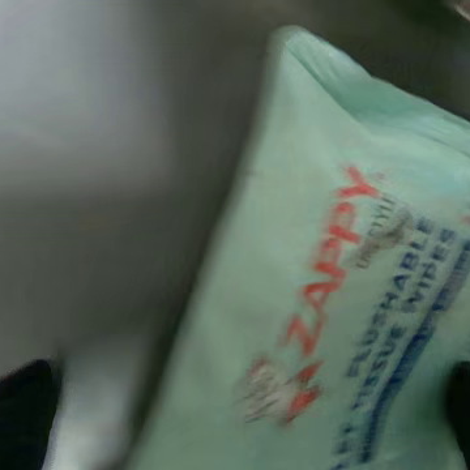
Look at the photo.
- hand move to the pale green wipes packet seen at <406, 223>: 0.04 m right, 0.03 m up, 0.03 m forward
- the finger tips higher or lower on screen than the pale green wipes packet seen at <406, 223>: lower
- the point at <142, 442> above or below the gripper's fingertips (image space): below
